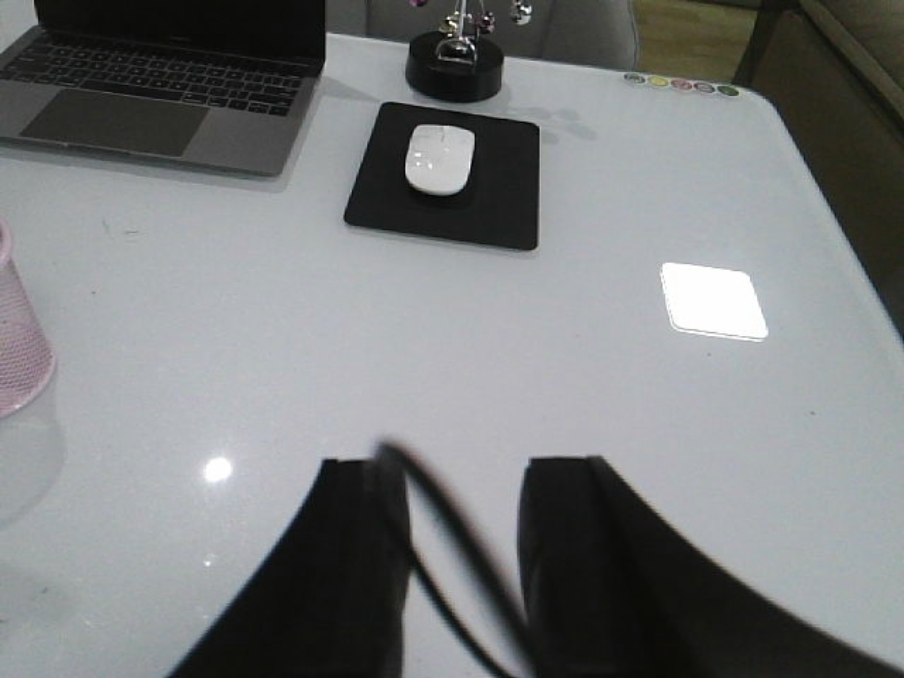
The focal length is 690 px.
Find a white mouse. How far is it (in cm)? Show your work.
Pixel: (441, 149)
Edges: (407, 154), (469, 165)
Span in the image = sqrt((469 - 407)^2 + (165 - 154)^2) = 63 px
Physical span: about 5.5 cm
Distance from the camera = focal length * physical span / span in the image = 690 * 5.5 / 63 = 60.2 cm
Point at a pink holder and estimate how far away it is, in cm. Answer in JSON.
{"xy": [26, 356], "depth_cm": 41.1}
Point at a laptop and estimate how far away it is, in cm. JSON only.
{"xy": [202, 84], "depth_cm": 68.2}
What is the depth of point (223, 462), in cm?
40.8
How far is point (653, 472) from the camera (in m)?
0.436
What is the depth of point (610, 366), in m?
0.494
